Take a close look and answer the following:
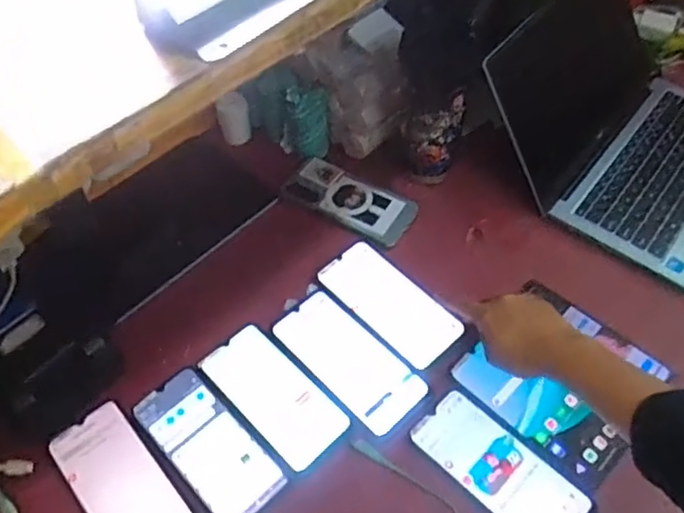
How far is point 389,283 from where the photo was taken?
2.292 feet

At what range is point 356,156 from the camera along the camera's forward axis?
0.831 metres

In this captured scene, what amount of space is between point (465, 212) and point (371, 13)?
26.4 centimetres

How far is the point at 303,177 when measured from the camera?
2.623ft

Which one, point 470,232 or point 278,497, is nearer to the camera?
point 278,497

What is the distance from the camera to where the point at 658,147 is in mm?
821

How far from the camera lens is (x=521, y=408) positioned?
0.609 meters

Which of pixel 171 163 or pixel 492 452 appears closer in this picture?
pixel 492 452

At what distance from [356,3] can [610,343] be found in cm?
49.3

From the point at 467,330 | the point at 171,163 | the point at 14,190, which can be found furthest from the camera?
the point at 171,163

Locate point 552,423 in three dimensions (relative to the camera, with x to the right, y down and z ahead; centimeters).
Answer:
(20.1, 15.9, 60.2)

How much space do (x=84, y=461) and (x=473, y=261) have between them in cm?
46.2

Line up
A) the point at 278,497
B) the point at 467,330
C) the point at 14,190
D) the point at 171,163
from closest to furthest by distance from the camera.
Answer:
the point at 14,190
the point at 278,497
the point at 467,330
the point at 171,163

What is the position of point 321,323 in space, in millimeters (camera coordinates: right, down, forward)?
(-22, 71, 668)

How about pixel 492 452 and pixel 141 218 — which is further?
pixel 141 218

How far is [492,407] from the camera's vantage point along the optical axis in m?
0.613

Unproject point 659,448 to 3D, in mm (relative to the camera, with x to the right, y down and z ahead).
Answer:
(221, 133, 439)

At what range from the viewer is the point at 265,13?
0.894ft

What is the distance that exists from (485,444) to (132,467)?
0.327 metres

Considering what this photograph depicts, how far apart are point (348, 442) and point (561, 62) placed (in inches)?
23.14

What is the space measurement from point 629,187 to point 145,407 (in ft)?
2.014

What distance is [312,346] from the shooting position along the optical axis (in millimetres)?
650

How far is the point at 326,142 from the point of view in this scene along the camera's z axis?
0.805 m
